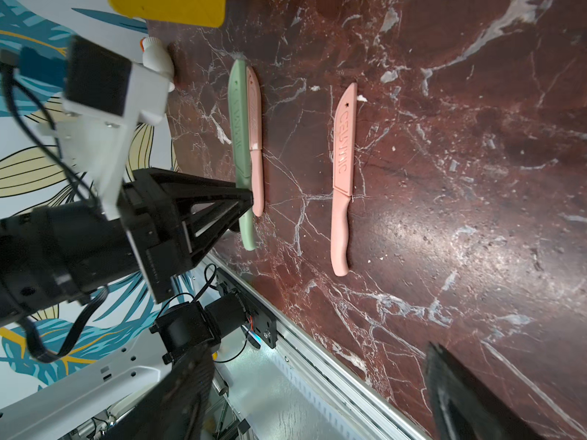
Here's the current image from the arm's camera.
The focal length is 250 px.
The approach depth from the fingertips to the green knife is about 18.3 cm.
To bring the tool in line with the green knife, nudge it left.
Seen from the wrist camera, the green knife sits off the gripper axis vertically, at 8.9 cm up.
